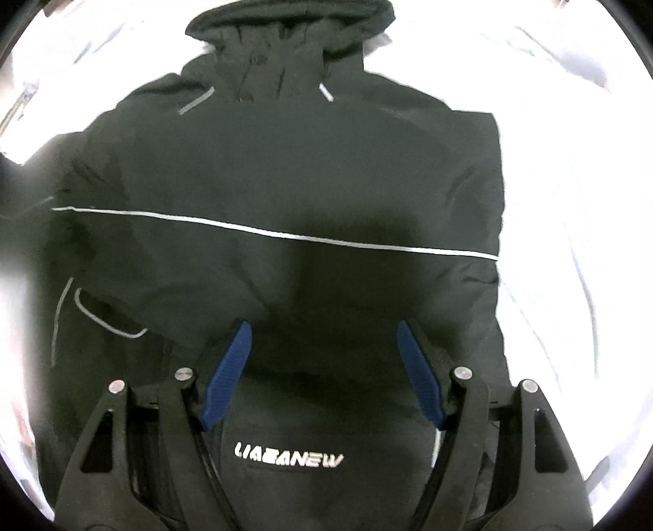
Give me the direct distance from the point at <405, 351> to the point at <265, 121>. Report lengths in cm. 17.2 centimeters
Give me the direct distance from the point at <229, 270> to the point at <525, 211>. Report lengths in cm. 25.0 centimeters
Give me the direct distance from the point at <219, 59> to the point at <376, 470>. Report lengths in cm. 35.5 centimeters
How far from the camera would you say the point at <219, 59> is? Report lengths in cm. 16.9 centimeters
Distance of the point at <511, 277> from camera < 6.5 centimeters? no
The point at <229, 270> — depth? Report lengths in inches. 5.6 inches
